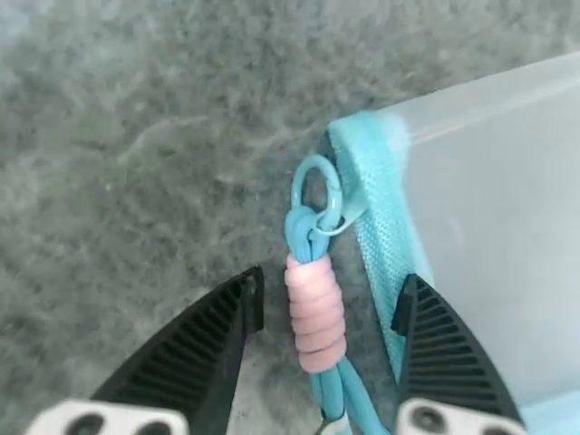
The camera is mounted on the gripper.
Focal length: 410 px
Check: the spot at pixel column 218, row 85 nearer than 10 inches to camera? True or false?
true
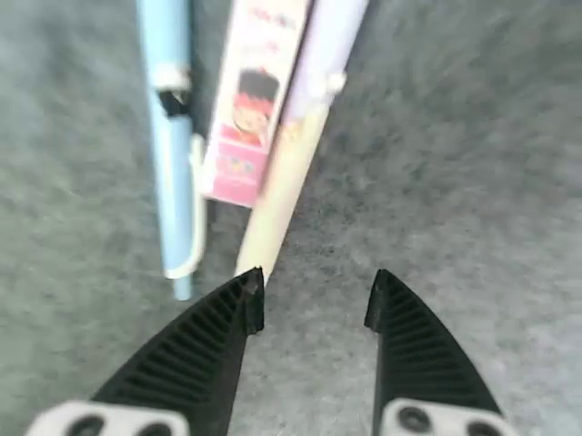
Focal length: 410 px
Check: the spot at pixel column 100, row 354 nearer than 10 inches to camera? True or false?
true
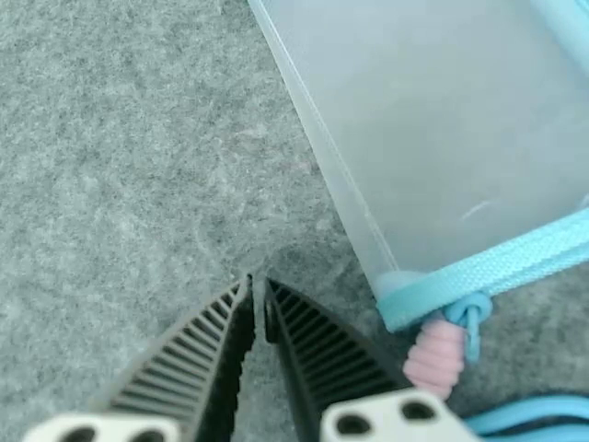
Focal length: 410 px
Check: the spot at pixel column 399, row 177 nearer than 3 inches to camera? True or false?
false
